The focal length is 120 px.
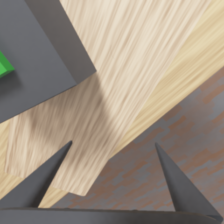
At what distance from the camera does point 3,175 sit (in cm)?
34.1

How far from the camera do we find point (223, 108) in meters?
0.89

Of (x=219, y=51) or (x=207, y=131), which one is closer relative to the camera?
(x=219, y=51)

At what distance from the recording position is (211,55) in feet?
0.57

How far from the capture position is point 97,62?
0.644ft

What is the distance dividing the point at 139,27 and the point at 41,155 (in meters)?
0.32

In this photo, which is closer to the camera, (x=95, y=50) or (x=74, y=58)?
(x=74, y=58)

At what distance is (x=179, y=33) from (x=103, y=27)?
0.11m

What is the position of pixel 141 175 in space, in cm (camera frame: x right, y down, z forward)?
(32.9, 68.7, 129.2)

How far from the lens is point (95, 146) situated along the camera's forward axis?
27.3cm

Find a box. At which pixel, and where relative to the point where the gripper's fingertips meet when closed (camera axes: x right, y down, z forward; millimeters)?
(31,55), offset (-69, -82, -29)

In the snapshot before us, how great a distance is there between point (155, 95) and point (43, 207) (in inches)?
18.54

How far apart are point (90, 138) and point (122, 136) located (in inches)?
2.63

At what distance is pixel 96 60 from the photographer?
19.5 cm

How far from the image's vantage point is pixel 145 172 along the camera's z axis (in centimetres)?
126.9

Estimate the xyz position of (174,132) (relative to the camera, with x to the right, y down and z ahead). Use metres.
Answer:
(0.551, 0.182, 1.022)

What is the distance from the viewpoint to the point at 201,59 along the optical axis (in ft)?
0.58
